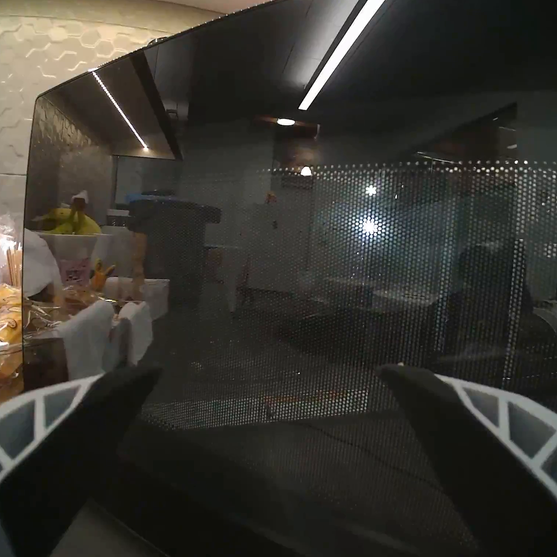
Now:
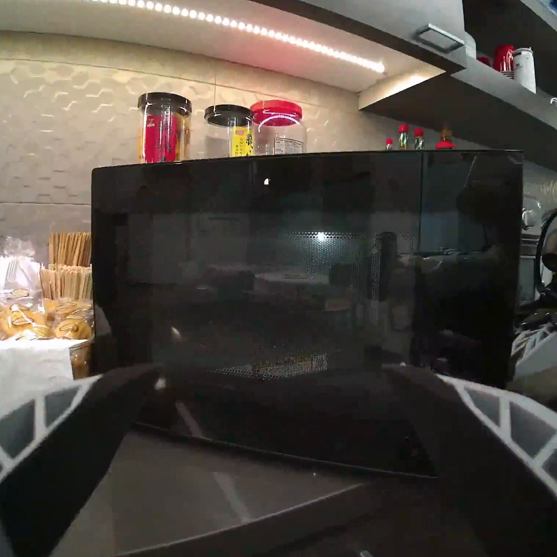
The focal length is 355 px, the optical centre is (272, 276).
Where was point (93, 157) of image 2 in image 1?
hidden
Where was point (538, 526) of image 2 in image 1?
on the gripper
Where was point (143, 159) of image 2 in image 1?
hidden
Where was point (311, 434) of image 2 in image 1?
out of view
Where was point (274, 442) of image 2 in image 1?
[263, 556]
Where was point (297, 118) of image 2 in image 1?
hidden
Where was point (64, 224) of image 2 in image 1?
hidden
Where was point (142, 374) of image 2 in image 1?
on the gripper
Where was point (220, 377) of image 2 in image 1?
[180, 432]
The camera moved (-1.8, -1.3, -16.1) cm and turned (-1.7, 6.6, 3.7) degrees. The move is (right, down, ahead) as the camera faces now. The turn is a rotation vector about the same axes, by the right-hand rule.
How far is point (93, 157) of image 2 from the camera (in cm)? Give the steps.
Same point in image 1: hidden, so can't triangulate
Depth by eye ≈ 72.2 cm
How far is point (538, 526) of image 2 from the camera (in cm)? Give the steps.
Same point in image 1: it moves with the camera, so can't triangulate
Depth by eye ≈ 5.1 cm
